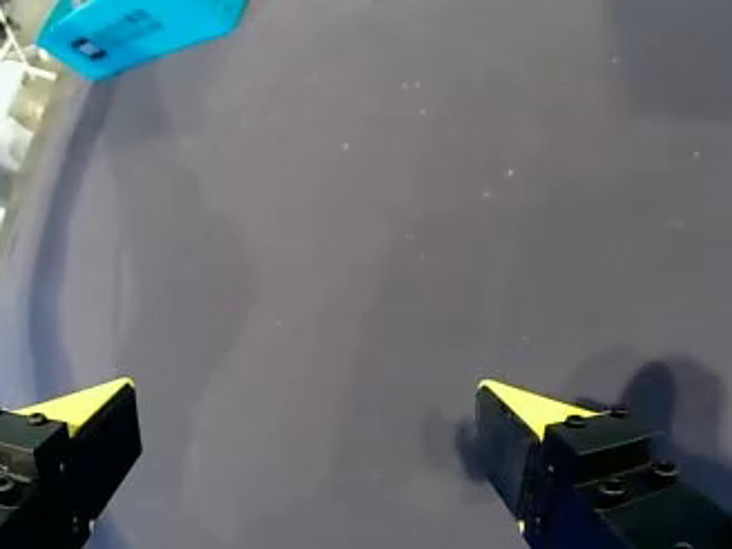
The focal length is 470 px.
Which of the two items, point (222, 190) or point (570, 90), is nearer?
point (570, 90)

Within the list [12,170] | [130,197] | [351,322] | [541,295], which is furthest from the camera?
[12,170]

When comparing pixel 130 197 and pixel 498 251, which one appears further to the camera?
pixel 130 197

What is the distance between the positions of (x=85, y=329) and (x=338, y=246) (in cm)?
34.7

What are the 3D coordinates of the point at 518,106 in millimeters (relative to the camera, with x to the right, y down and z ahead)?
(112, -116, 308)

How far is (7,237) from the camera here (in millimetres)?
695

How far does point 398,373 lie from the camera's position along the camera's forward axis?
30.4cm

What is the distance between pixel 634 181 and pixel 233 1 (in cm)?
48.3

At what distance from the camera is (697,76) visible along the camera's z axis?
9.65 inches

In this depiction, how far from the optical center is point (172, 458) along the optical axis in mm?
373

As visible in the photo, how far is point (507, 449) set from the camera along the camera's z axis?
102 millimetres

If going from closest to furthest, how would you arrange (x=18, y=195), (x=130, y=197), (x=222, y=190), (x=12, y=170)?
1. (x=222, y=190)
2. (x=130, y=197)
3. (x=18, y=195)
4. (x=12, y=170)

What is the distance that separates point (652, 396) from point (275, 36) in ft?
1.555

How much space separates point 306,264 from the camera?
1.175 ft

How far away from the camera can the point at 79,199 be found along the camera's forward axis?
0.568m

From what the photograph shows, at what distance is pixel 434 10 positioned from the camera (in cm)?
36.2

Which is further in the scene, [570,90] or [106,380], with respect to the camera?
[106,380]

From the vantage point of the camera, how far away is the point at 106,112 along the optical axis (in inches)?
23.73

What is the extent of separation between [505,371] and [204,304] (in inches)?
10.30

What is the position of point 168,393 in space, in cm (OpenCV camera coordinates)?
(-17.6, 11.3, 39.3)

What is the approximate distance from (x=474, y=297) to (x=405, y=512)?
0.475 feet

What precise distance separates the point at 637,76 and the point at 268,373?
347 mm

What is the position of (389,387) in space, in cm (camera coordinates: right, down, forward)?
(1.6, 7.5, 30.5)
